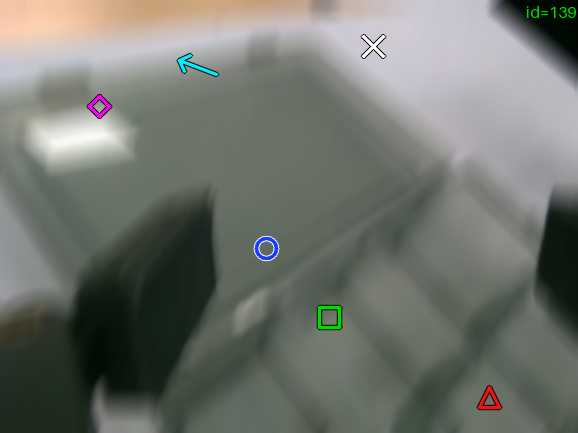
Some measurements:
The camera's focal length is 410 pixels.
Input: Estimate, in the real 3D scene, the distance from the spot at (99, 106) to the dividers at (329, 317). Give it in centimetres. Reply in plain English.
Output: I get 16.1 centimeters.
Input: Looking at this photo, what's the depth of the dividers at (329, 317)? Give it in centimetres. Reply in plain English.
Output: Roughly 19.3 centimeters.
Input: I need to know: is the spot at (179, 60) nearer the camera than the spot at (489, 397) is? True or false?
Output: False
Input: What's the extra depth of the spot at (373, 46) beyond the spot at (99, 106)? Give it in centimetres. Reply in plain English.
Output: The spot at (373, 46) is farther by 12.7 centimeters.
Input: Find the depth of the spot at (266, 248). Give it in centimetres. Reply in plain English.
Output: Close to 20.5 centimeters.
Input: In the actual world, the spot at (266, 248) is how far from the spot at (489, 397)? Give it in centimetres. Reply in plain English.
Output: They're about 11.7 centimeters apart.
